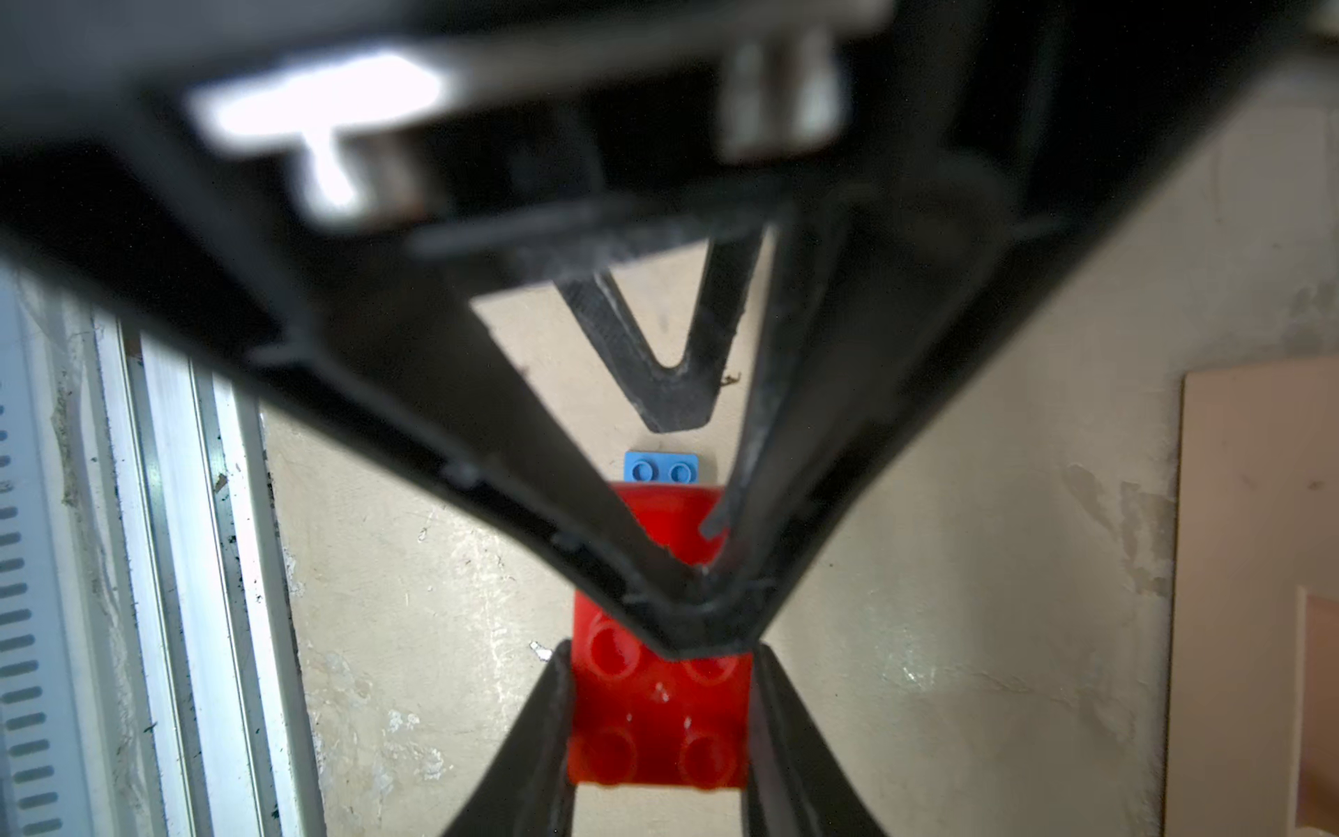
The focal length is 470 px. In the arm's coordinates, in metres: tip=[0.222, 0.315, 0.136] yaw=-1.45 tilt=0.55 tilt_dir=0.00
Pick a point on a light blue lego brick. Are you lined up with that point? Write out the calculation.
Light blue lego brick: at (648, 466)
Spot straight below the gripper: (665, 682)
Offset right in the picture ≈ 0.001 m
Offset up in the picture ≈ 0.039 m
Picture right, in the arm's axes = (cos(yaw), sin(yaw)) = (cos(-1.45), sin(-1.45)) = (0.121, -0.993)
Picture up, in the arm's axes = (-sin(yaw), cos(yaw)) = (0.993, 0.121)
Move = offset right × picture right + offset up × picture up = 0.001 × (0.121, -0.993) + 0.039 × (0.993, 0.121) = (0.039, 0.004) m
Goal = tip + move = (0.222, 0.315) + (0.039, 0.004) = (0.261, 0.319) m
Distance to move = √(0.039² + 0.004²) = 0.039 m
Lined up (within 0.02 m)? 0.039 ≥ 0.02, so no
